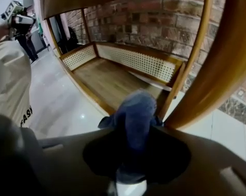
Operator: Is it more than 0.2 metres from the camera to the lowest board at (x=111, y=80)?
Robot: Yes.
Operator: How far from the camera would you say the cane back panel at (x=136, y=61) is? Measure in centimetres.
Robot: Its depth is about 39.4 centimetres.
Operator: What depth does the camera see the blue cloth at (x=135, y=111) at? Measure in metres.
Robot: The depth is 0.094 metres.
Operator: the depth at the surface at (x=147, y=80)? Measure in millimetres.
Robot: Approximately 418 millimetres.
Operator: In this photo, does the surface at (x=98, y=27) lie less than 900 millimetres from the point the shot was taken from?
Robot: Yes.
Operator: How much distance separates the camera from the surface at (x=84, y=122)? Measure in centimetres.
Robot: It's 37.3 centimetres away.
